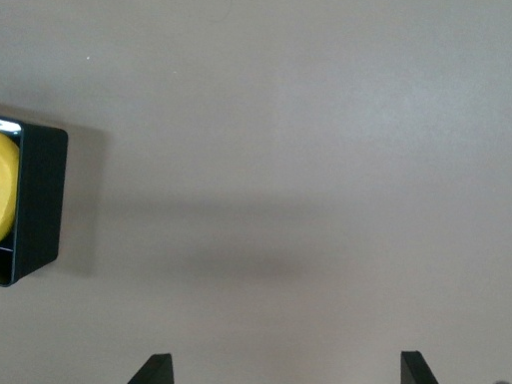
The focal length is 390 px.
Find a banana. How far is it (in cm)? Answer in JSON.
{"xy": [5, 152], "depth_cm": 53.3}
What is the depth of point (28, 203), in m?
0.545
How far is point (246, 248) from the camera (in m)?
0.630
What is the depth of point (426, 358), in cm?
64.2
